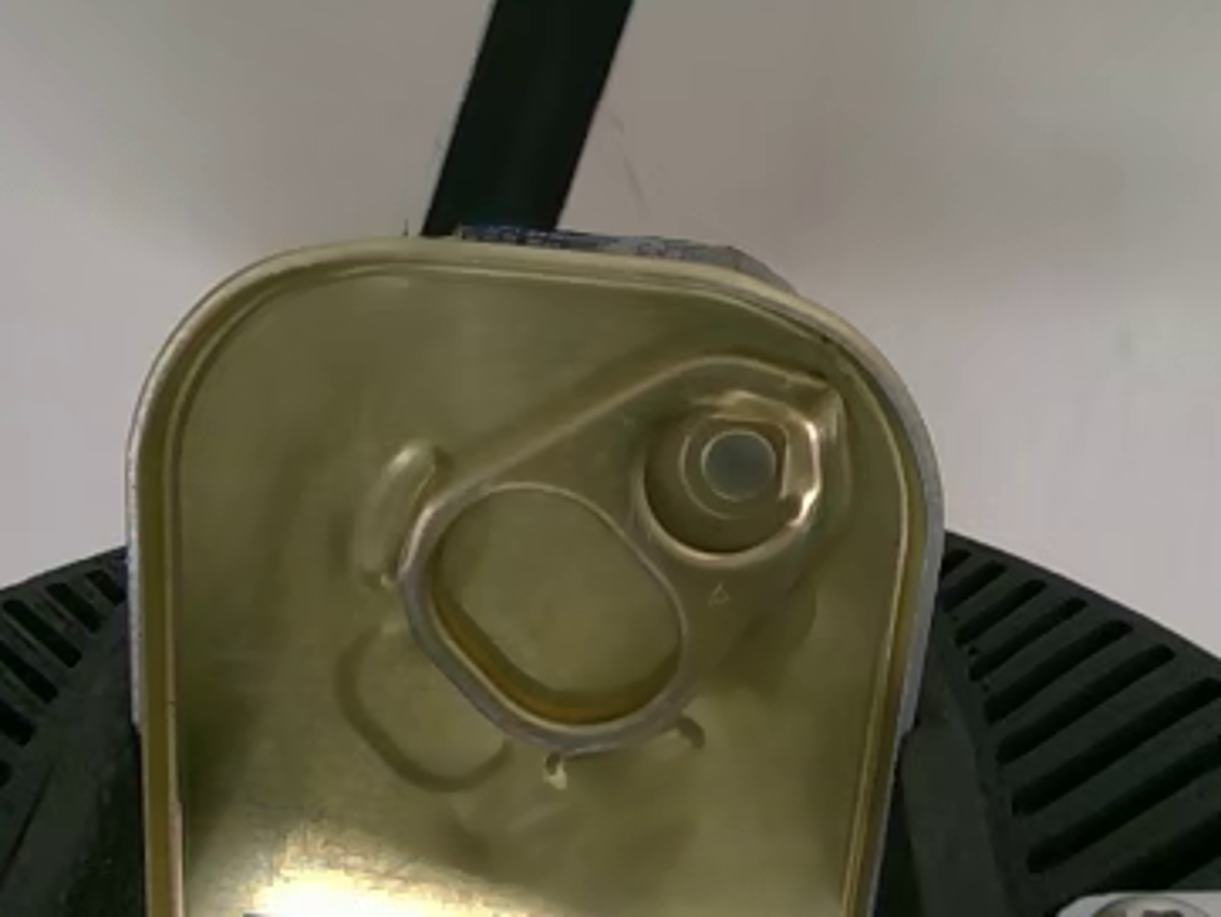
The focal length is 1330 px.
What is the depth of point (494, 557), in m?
0.09
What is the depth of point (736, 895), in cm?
9.6
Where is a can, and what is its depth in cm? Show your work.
Position in the image: (537, 547)
Opposite edges: (146, 763), (892, 763)
Size in the image = 892 − 146 = 746 px
True size ≈ 5.3 cm
Depth = focal length × true size / size in the image = 1330 × 5.3 / 746 = 9.4 cm
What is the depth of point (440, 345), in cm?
9.0
